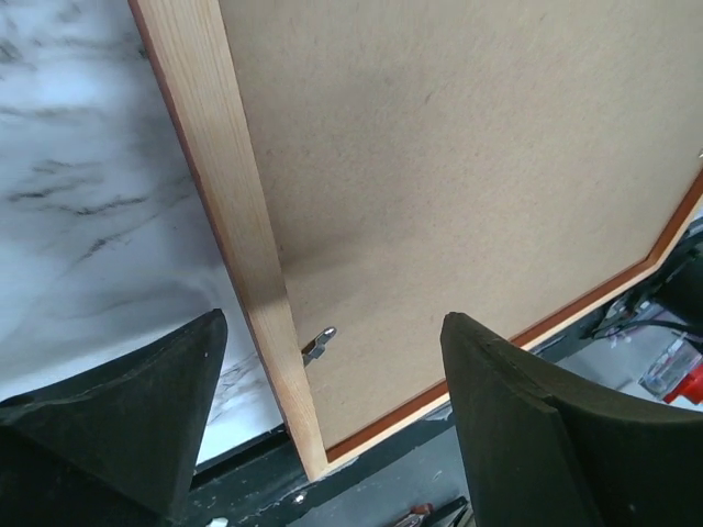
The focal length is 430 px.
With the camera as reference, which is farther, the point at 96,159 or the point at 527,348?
the point at 527,348

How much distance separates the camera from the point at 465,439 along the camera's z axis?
4.74 inches

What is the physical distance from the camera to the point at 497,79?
0.153 meters

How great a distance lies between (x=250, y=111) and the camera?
0.375 ft

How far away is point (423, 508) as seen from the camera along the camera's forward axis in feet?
1.764

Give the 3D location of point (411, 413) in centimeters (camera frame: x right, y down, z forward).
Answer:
(3.8, 9.8, 29.0)

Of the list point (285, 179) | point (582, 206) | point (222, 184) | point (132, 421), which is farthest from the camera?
point (582, 206)

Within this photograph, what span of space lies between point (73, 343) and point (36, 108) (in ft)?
0.243

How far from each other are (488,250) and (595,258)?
144mm

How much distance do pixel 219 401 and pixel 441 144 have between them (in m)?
0.145

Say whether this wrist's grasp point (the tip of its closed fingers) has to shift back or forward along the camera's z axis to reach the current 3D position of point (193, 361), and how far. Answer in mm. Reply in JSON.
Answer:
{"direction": "back", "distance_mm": 31}

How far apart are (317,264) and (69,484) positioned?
10.8cm

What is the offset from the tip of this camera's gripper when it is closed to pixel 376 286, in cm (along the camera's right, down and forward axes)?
(1.6, -1.1, 4.2)

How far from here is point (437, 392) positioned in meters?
0.299

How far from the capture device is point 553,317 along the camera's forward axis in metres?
0.347

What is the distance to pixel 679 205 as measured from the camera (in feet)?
1.115

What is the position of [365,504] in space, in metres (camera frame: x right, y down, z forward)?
(0.010, 0.225, 0.407)

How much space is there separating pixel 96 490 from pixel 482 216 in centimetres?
17.8

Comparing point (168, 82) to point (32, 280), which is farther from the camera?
point (32, 280)

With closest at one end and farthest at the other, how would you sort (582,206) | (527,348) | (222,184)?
(222,184)
(582,206)
(527,348)

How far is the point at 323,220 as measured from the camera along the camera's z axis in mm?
151

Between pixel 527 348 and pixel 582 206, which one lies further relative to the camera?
pixel 527 348

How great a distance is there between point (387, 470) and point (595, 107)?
32.1 cm

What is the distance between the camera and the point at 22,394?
0.439 feet

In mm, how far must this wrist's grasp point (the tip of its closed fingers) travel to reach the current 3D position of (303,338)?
43

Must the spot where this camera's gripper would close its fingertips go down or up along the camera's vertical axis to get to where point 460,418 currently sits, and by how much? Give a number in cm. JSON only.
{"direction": "down", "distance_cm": 2.5}

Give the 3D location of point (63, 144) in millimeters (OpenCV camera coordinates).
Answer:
(-68, -29, 99)
